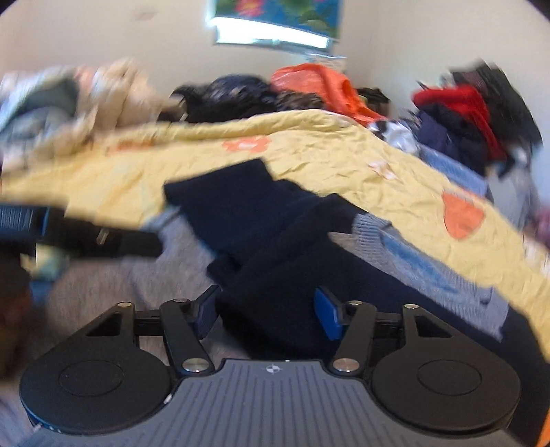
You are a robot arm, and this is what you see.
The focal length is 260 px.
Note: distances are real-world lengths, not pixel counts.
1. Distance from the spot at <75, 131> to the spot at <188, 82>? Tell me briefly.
1.56 meters
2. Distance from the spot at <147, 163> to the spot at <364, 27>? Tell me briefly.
2.79 meters
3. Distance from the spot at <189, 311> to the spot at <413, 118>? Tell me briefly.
1.67 meters
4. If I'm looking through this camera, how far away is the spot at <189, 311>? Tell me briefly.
I'd say 0.10 meters.
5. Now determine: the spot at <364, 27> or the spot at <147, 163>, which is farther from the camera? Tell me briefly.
It's the spot at <364, 27>.
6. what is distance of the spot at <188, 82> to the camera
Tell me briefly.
Roughly 1.67 meters from the viewpoint.
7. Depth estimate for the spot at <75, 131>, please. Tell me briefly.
It's 0.42 meters away.
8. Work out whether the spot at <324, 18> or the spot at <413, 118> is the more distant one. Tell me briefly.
It would be the spot at <324, 18>.
